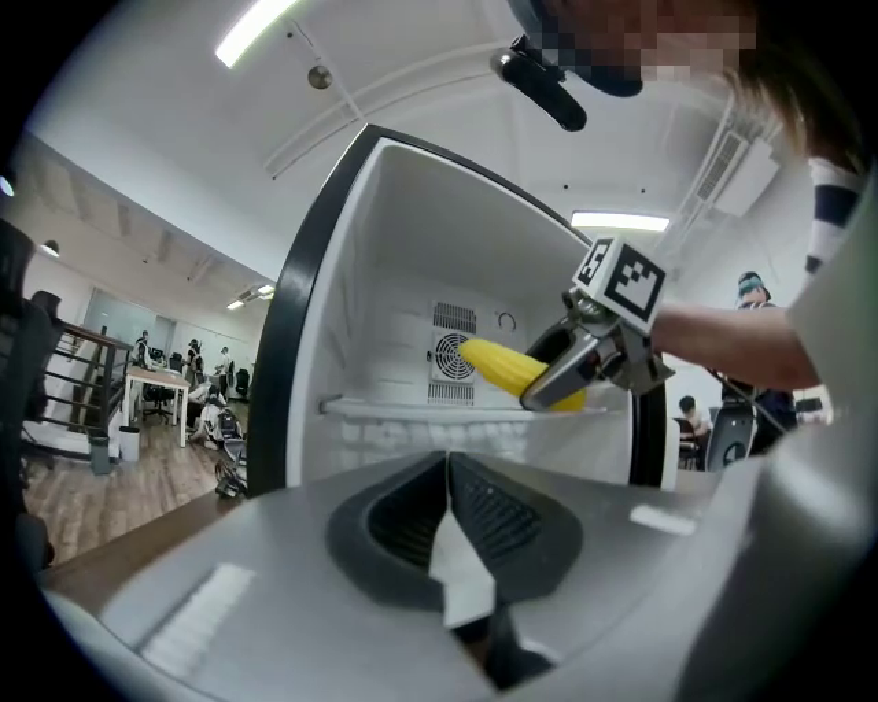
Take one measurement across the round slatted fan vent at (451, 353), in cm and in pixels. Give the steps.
Physical size: about 8.8 cm
Opposite edges: (448, 333), (457, 381)
Size in pixels = sqrt((457 - 448)^2 + (381 - 333)^2) = 49 px
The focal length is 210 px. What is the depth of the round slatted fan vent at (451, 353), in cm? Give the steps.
Depth = focal length * physical size / size in pixels = 210 * 8.8 / 49 = 37.7 cm
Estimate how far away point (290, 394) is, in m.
0.090
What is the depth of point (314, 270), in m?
0.105
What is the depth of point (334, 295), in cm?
12.2
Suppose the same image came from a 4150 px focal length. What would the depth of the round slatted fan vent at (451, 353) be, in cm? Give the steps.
Depth = focal length * physical size / size in pixels = 4150 * 8.8 / 49 = 745.3 cm
